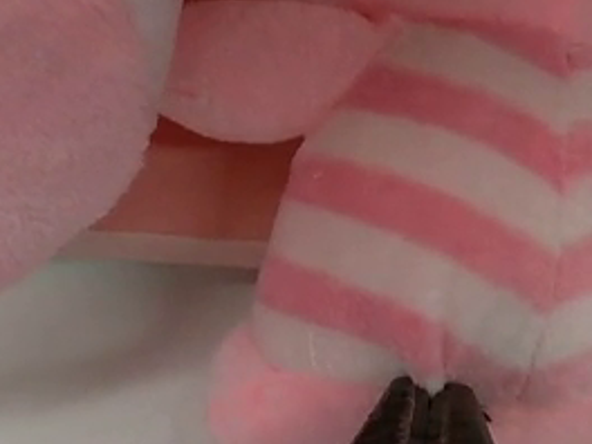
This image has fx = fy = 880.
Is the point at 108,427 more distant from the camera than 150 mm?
yep
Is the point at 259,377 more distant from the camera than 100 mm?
yep
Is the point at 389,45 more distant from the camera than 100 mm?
yep
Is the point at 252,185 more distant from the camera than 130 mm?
yep
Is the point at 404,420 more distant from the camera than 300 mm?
nope
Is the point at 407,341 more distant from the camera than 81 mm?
yep
